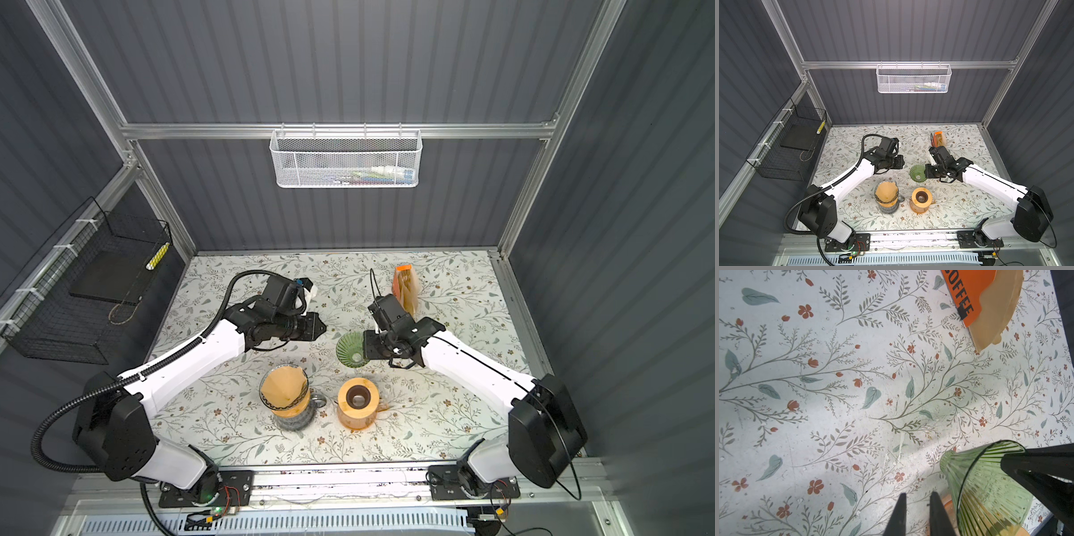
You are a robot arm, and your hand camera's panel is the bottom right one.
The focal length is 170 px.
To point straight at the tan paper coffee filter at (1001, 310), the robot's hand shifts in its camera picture up.
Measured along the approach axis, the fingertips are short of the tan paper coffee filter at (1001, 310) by 0.220 m.
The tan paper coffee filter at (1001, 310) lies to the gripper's right.
